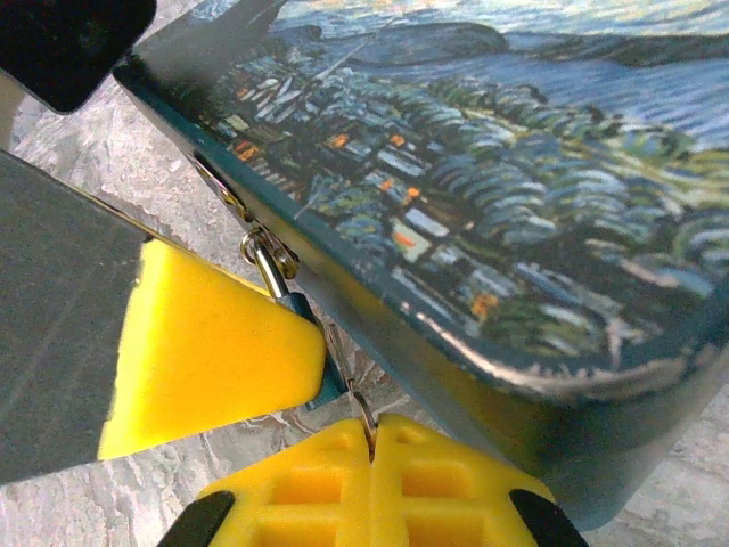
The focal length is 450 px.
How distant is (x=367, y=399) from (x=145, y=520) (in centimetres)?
10.2

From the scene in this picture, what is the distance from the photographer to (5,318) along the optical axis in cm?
5.4

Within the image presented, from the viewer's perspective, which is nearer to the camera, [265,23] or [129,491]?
[265,23]

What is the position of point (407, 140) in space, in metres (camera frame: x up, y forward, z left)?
(0.022, 0.073, -0.007)

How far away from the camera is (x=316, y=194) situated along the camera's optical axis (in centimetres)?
7.4

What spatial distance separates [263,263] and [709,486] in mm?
114

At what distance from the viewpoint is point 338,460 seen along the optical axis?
0.073 metres

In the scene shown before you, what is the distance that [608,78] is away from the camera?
6.2 cm

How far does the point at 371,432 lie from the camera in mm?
84

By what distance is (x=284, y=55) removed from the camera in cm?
11.0

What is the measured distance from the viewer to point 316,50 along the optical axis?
10.5 centimetres

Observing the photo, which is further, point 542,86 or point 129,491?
point 129,491

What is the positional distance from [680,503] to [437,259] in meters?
0.095

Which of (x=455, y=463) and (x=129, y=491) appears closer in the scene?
(x=455, y=463)

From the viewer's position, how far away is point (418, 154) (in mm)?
70

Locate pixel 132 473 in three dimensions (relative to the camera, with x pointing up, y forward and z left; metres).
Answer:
(-0.084, 0.184, 0.098)

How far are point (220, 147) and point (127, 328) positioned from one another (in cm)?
4.6
